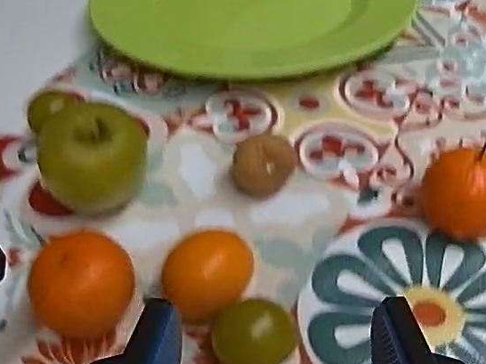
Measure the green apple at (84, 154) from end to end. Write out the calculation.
True size ≈ 4.9 cm
Edge pixels: (72, 212), (97, 100)
Size in the image = √((97 - 72)² + (212 - 100)²) = 115 px
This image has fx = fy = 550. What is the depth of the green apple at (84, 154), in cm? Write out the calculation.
Depth = focal length · true size / size in the image = 550 · 4.9 / 115 = 23.4 cm
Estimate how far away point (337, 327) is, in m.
0.203
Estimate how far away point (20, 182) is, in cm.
25.6
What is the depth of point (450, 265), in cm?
22.2
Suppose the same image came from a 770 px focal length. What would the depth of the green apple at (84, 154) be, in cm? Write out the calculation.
Depth = focal length · true size / size in the image = 770 · 4.9 / 115 = 32.8 cm
